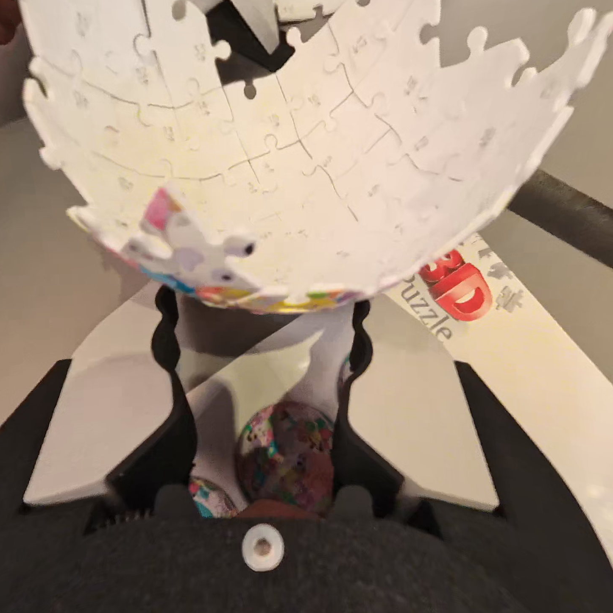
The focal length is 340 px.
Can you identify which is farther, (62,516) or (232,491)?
(232,491)

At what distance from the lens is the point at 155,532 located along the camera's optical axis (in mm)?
48

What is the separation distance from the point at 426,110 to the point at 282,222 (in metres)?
0.062

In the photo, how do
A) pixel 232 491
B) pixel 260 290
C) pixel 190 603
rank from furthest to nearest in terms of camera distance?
pixel 232 491
pixel 260 290
pixel 190 603

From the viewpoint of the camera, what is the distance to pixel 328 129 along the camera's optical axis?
5.57 inches

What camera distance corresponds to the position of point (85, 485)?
0.055 metres

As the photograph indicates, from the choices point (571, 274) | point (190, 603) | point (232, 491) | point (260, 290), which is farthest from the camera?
point (571, 274)

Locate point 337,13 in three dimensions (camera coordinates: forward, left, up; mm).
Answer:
(131, -10, 109)

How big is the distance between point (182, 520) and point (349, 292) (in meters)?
0.050

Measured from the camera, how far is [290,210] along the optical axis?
0.143 meters

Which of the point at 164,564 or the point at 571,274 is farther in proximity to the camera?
the point at 571,274

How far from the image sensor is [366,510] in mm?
58

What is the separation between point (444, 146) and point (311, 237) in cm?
5.3

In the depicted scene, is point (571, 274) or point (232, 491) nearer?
point (232, 491)

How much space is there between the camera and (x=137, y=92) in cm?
10.7

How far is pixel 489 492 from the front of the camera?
2.53 inches

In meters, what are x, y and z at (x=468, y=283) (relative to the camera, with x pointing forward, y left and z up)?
(0.154, -0.067, 0.010)

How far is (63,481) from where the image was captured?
0.055 metres

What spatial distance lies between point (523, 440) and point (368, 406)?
0.100 feet

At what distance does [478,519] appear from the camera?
60mm

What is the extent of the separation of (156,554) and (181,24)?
0.153m

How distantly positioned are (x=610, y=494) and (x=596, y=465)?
0.034 feet

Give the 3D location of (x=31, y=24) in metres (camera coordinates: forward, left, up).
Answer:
(0.078, 0.069, 0.070)
